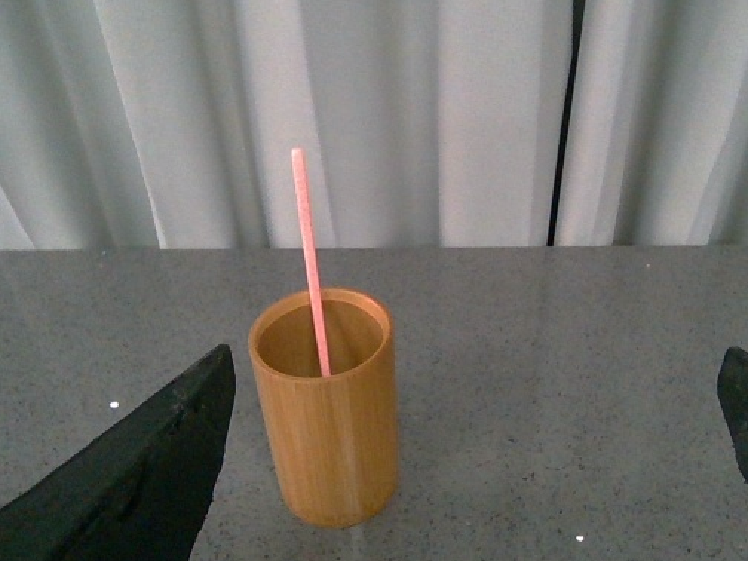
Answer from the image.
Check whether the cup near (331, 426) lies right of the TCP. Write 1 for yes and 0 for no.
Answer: 0
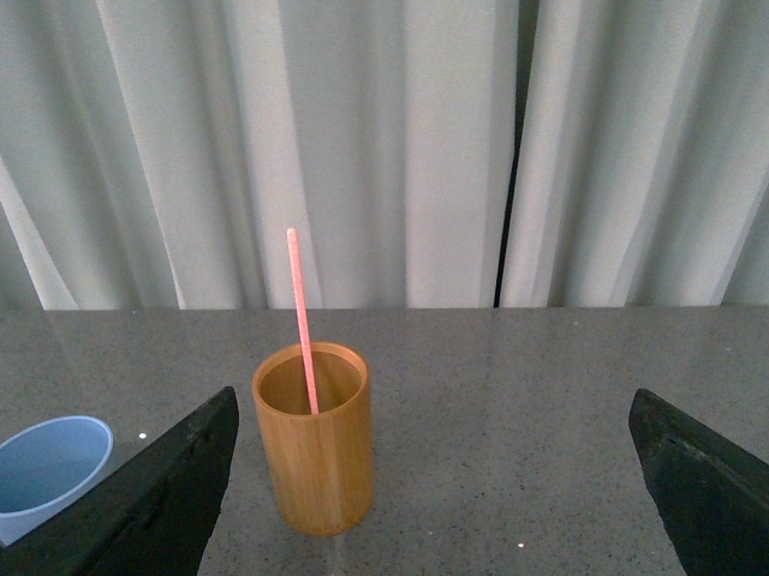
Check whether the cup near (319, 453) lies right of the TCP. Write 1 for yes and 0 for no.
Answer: 0
